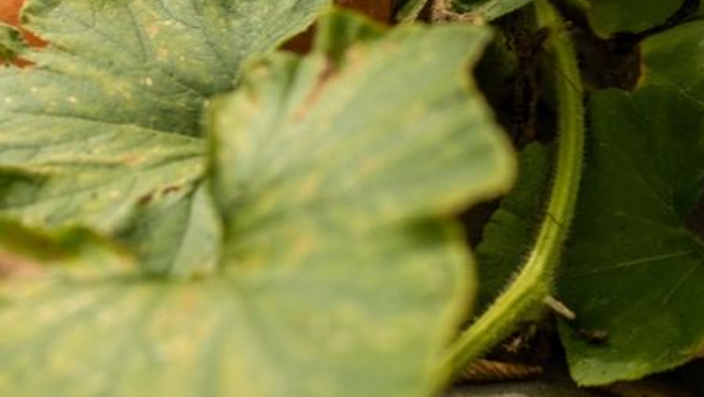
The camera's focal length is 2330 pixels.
Question: Need depth of the green foliage at (x=105, y=89) from the camera.
(a) 1.4 m (b) 3.7 m (c) 2.3 m
Answer: a

Question: is the green vine stem at (x=553, y=221) thinner than 0.03 m across
(a) Yes (b) No
Answer: a

